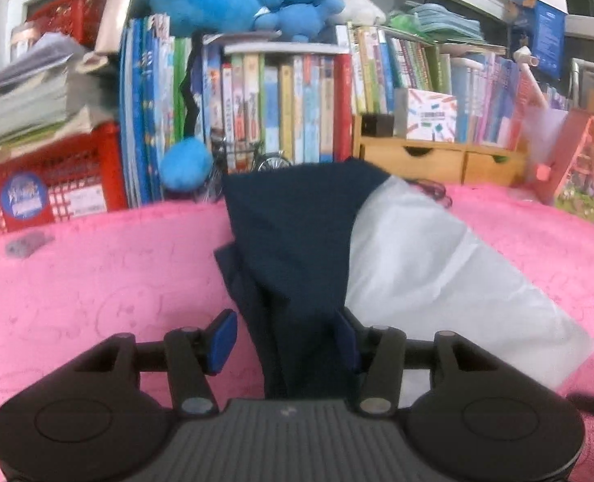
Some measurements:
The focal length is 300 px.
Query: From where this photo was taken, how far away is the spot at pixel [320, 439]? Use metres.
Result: 0.051 m.
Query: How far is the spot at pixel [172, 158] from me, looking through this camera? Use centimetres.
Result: 36.9 cm.
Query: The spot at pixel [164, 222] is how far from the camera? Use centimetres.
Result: 36.8 cm.
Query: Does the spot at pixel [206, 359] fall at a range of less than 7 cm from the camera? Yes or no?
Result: No.
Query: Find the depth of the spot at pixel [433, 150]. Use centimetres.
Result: 50.6 cm.
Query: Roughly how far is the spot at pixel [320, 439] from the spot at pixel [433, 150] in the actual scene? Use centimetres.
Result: 55.8 cm.
